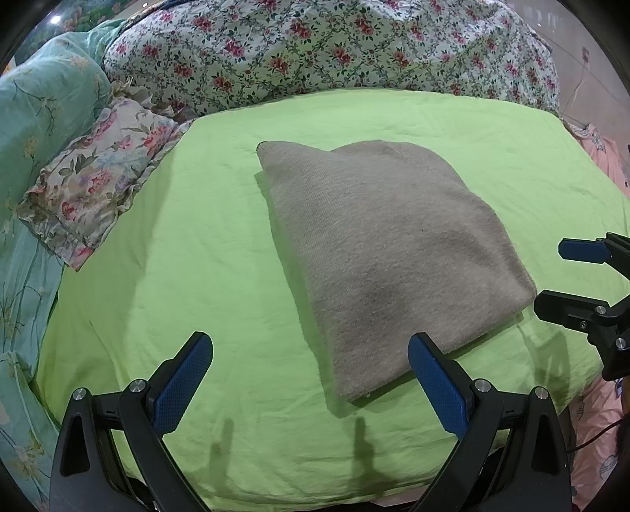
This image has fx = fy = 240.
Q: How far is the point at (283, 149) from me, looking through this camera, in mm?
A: 293 millimetres
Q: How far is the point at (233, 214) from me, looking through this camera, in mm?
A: 324 millimetres
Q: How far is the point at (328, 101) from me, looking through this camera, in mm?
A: 448 millimetres
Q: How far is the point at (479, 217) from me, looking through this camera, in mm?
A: 212 millimetres
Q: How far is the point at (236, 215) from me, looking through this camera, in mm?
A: 321 millimetres
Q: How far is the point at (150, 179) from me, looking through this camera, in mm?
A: 407 millimetres
